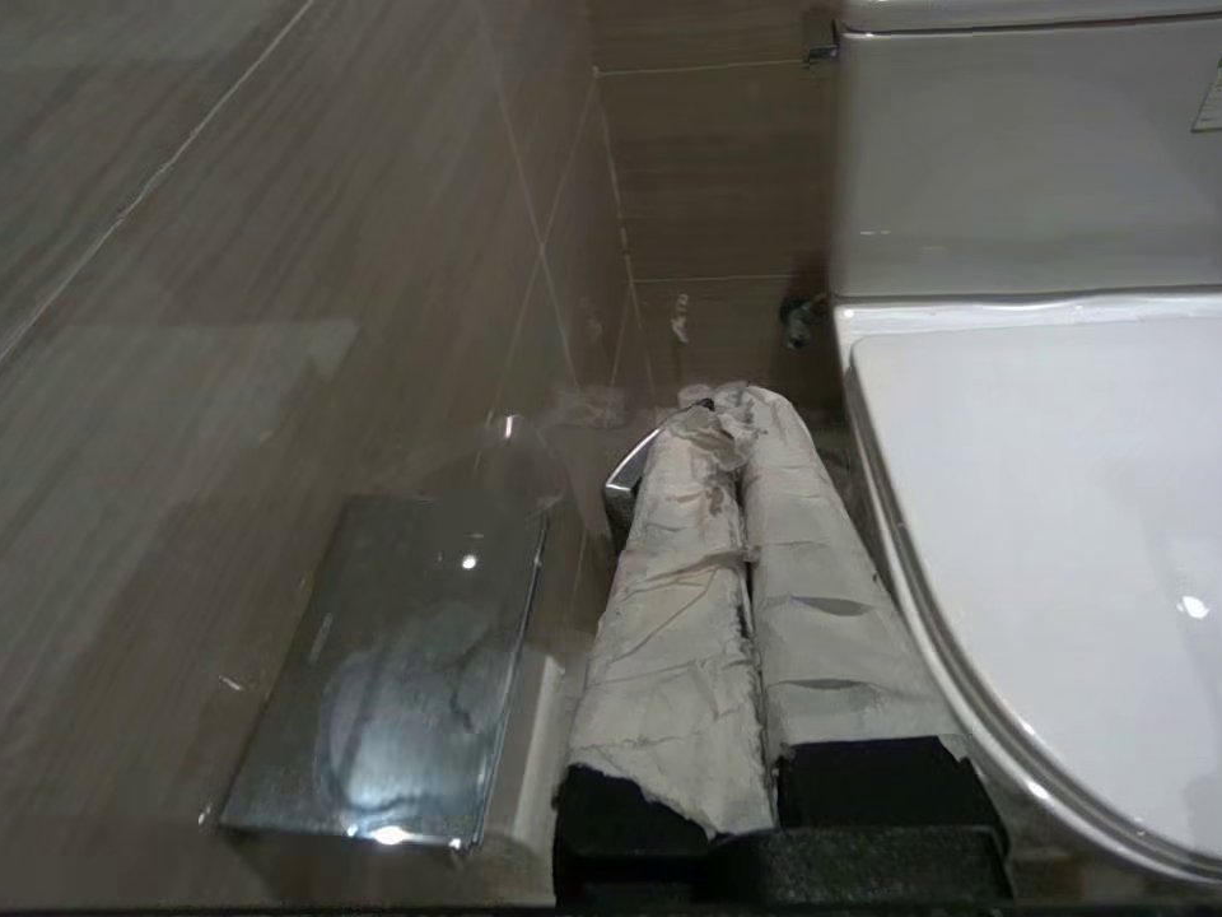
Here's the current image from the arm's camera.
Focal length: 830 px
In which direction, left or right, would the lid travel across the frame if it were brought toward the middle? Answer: left
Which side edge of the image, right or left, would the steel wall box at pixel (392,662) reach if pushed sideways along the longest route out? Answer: right
